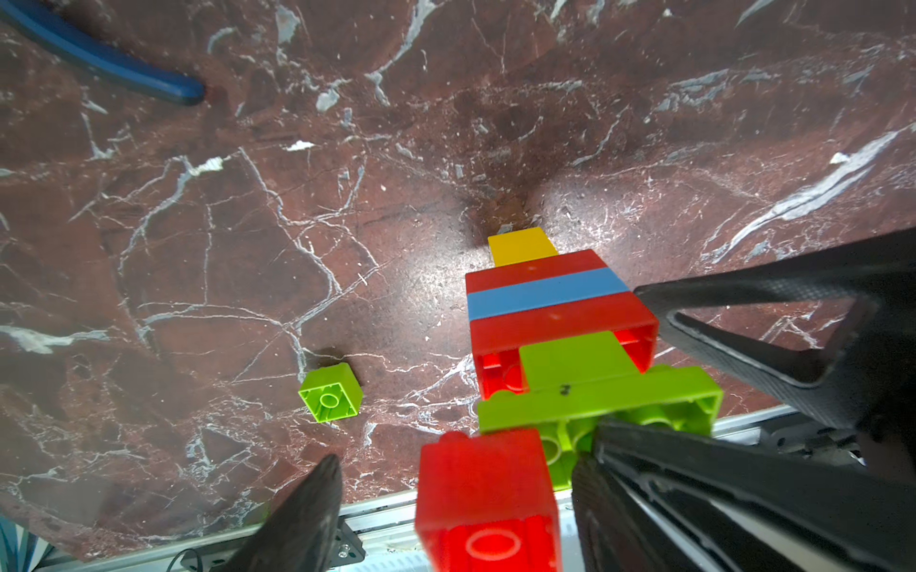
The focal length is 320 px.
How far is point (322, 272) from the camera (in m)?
0.21
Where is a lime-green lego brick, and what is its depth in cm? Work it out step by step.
Location: (329, 392)
Edge pixels: (324, 367), (337, 419)
Size in pixels = √((337 − 324)² + (419 − 367)²) = 54 px
Actual size ≈ 3.8 cm
Depth = focal length × actual size / size in pixels = 320 × 3.8 / 54 = 22.5 cm
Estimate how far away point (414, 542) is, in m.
0.35
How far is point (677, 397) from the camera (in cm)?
8.4
